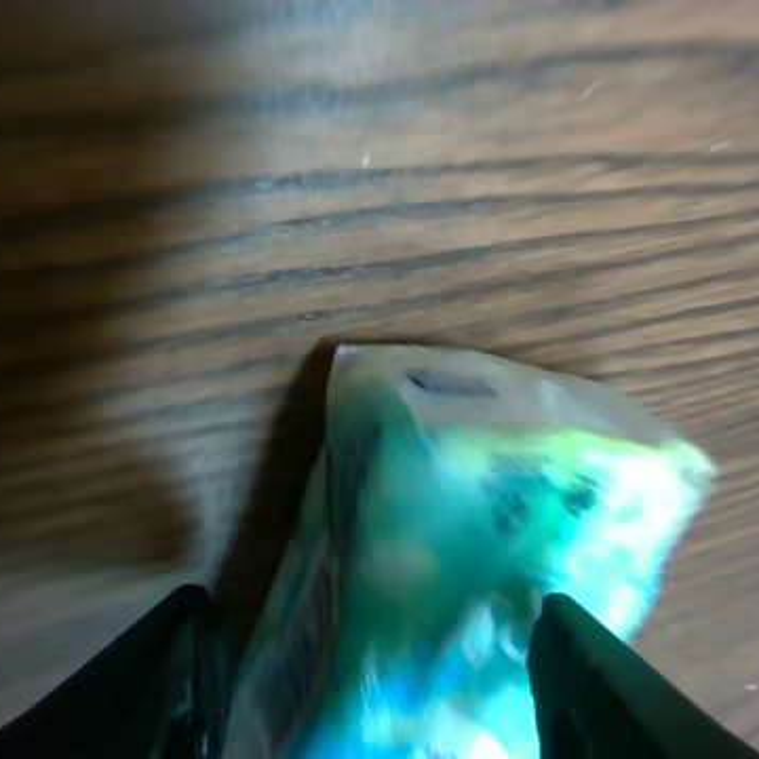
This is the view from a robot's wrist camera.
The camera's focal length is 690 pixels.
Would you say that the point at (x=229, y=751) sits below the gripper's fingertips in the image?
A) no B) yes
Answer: B
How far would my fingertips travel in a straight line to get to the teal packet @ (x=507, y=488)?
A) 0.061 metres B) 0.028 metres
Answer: B
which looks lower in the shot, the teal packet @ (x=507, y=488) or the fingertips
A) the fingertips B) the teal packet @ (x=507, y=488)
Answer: A
